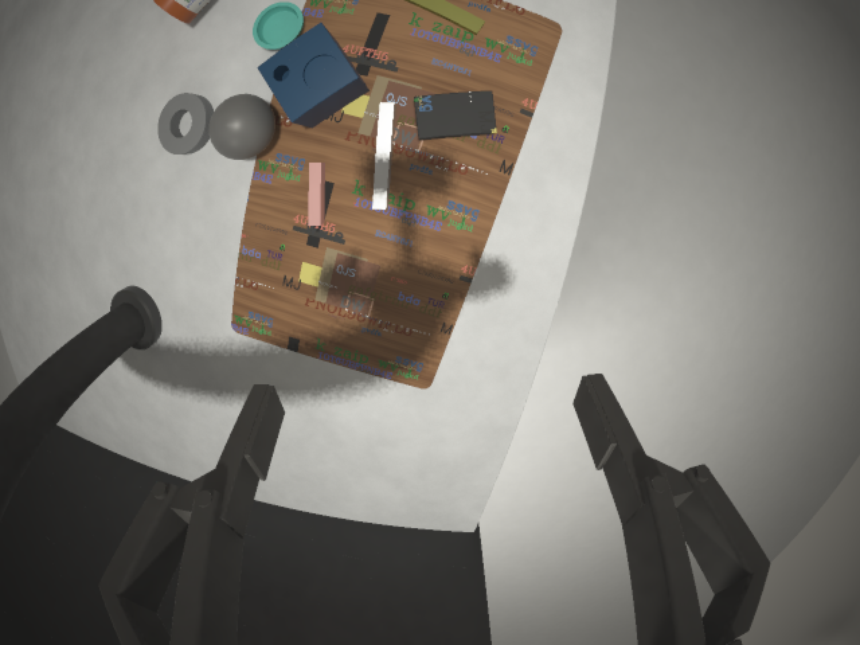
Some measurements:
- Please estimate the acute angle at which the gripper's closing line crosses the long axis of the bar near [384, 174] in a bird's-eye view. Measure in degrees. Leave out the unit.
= 84
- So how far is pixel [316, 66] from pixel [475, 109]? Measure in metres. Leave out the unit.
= 0.146
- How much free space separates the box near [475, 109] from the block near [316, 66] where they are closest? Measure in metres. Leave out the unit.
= 0.045
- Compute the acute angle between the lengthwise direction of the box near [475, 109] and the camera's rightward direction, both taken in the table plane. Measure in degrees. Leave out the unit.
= 6
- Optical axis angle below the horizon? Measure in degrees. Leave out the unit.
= 66
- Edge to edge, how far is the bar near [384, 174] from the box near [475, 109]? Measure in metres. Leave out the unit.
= 0.018
